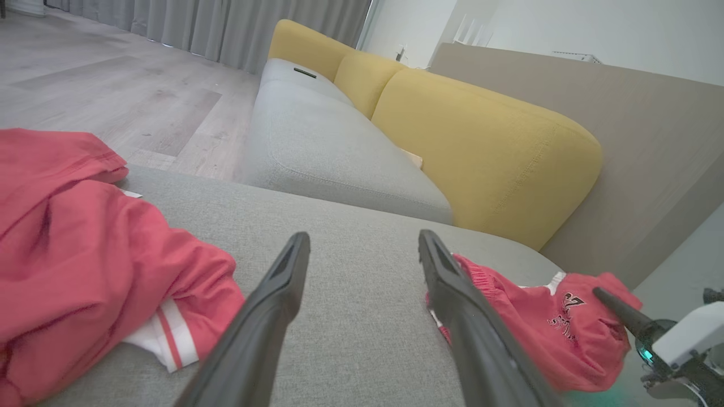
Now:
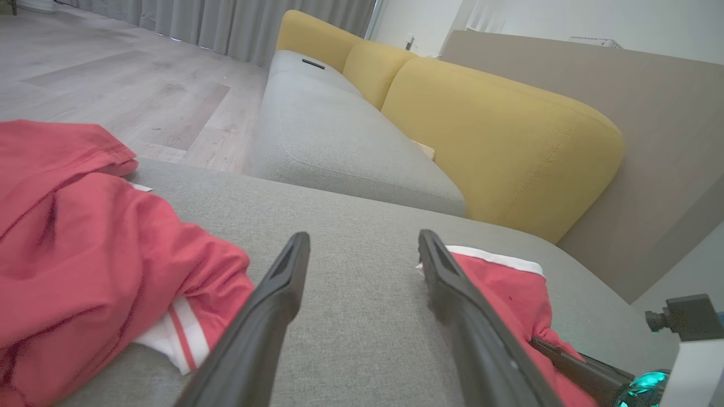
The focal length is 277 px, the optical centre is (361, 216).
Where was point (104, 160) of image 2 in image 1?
[97, 167]
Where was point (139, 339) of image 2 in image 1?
[128, 338]
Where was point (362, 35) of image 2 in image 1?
[353, 45]
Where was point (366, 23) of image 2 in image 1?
[357, 33]
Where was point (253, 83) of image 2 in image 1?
[244, 91]
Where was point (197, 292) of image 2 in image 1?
[184, 294]
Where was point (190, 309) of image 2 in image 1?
[178, 310]
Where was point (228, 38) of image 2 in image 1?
[220, 45]
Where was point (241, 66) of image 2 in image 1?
[233, 74]
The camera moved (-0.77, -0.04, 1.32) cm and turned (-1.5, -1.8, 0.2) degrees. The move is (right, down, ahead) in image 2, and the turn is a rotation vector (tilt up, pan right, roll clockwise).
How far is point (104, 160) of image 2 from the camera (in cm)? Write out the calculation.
Match in image 1: (97, 167)
Lens distortion: too large to triangulate
Depth ≈ 20.8 cm
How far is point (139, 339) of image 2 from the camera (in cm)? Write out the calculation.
Match in image 1: (128, 338)
Lens distortion: too large to triangulate
Depth ≈ 15.2 cm
